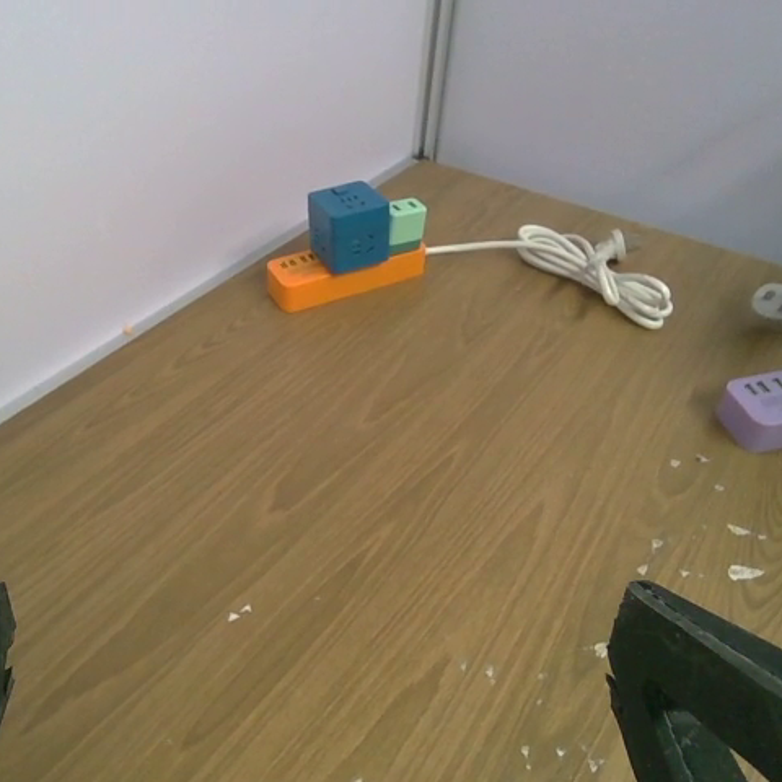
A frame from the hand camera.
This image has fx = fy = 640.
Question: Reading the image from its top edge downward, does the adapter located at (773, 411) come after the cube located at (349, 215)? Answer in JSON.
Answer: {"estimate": "yes"}

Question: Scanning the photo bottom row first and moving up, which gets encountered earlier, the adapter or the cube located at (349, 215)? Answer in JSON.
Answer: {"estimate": "the adapter"}

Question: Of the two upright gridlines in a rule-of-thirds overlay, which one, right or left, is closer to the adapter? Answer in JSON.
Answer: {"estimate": "right"}

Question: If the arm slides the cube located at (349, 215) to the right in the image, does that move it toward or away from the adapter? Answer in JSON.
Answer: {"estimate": "toward"}

